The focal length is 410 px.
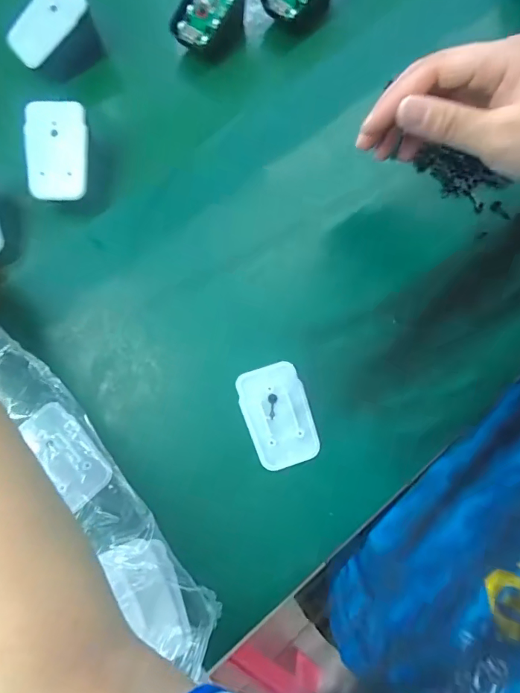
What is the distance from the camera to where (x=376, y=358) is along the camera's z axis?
339mm

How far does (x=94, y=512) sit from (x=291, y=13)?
42.1cm

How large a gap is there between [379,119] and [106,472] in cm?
27.6

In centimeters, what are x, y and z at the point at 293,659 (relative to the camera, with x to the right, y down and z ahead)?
(6.6, 62.4, 82.6)

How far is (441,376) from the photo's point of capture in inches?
12.79

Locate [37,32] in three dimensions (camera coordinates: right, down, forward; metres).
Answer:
(-0.179, -0.252, 0.333)

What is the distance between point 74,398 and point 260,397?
0.424 ft

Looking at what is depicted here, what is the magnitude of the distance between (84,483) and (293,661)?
78.9 cm

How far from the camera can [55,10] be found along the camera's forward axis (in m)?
0.330

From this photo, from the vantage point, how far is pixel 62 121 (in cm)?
30.3

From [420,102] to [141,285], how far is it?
21.9 cm

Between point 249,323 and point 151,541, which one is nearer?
point 151,541

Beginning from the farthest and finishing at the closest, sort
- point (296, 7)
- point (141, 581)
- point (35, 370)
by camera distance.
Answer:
1. point (296, 7)
2. point (35, 370)
3. point (141, 581)

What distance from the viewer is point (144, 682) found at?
0.162 meters

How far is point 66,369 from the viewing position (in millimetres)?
292

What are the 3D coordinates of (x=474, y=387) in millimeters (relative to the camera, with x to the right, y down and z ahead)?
(165, 31, 317)

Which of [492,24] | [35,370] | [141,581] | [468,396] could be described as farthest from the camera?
[492,24]

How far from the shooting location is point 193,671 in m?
0.225

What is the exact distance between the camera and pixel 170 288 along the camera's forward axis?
323mm

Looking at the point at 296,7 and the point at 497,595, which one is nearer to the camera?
the point at 497,595

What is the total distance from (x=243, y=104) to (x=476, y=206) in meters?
0.222

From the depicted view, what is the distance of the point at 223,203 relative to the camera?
0.359m
